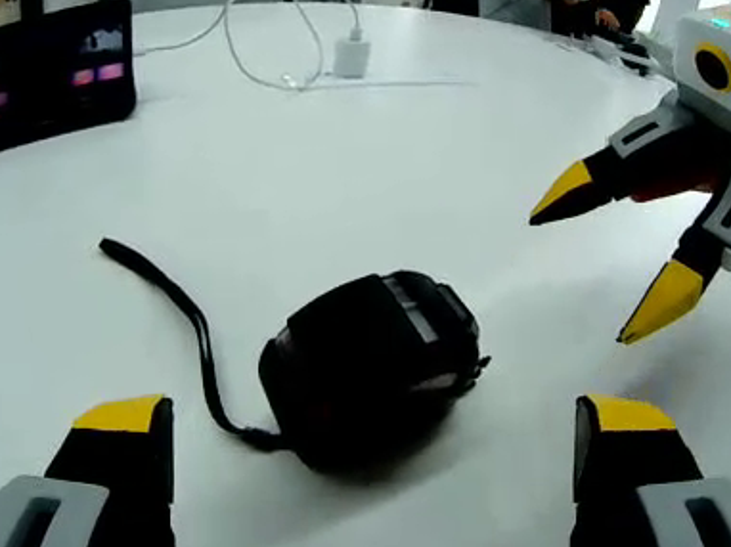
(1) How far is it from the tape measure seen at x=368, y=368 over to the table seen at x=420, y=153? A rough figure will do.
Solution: Approximately 31 cm
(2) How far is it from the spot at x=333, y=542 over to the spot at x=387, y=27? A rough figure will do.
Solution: Approximately 94 cm
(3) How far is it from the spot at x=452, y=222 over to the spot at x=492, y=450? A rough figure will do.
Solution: Approximately 19 cm
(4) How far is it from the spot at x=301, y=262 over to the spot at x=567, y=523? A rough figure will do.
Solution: Approximately 23 cm
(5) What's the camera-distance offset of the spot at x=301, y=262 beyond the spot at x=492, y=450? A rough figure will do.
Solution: Approximately 8 cm
